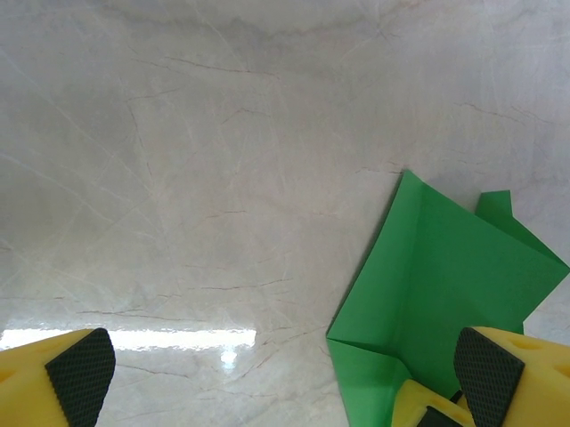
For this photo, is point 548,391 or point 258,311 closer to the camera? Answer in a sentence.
The nearer one is point 548,391.
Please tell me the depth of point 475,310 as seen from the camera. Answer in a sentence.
I'd say 184 mm.
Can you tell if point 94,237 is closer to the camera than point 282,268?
Yes.
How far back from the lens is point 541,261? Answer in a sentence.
I'd say 161 mm.
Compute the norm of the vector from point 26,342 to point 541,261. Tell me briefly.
Approximately 216 mm.
